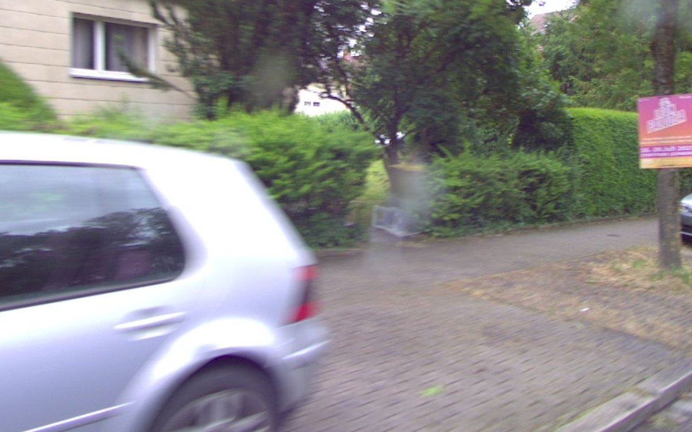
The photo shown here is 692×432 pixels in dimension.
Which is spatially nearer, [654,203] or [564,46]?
[654,203]

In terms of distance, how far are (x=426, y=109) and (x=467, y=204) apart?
5.50 feet

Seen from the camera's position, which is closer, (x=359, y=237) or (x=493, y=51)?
(x=359, y=237)

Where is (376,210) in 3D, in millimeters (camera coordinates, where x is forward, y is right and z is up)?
(10581, 534, 99)

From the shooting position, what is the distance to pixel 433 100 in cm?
1000

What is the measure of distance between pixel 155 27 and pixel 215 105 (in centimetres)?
379

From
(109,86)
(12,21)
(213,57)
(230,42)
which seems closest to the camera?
(230,42)

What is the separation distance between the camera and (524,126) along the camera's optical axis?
1376cm

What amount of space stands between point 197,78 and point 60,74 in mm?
3590

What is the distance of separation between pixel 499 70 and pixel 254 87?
4027mm

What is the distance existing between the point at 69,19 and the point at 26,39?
32.3 inches

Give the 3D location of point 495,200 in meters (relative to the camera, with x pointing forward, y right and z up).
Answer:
(10.78, 2.61, 0.27)

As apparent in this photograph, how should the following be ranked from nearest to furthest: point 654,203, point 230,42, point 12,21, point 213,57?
point 230,42 → point 213,57 → point 12,21 → point 654,203

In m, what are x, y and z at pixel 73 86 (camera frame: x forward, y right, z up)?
(10.37, -4.79, 2.19)

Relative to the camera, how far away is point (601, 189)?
1359cm

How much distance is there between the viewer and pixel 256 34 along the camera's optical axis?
326 inches

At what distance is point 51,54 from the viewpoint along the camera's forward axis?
10097 millimetres

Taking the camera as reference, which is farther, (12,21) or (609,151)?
(609,151)

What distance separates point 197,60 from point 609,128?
31.4 feet

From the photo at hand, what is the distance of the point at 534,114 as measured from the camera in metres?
12.8

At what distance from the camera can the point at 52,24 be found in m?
10.1

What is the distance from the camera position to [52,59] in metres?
10.1

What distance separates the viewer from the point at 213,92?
856cm
